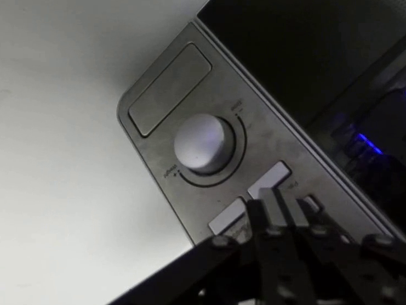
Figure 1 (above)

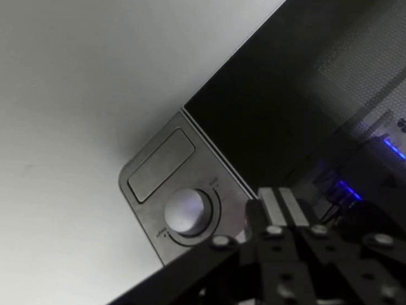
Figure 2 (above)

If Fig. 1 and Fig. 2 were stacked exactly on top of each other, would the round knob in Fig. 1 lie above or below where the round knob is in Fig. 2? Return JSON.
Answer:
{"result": "above"}
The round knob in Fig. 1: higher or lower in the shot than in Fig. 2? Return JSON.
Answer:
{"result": "higher"}
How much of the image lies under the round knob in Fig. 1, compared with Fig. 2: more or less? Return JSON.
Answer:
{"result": "more"}
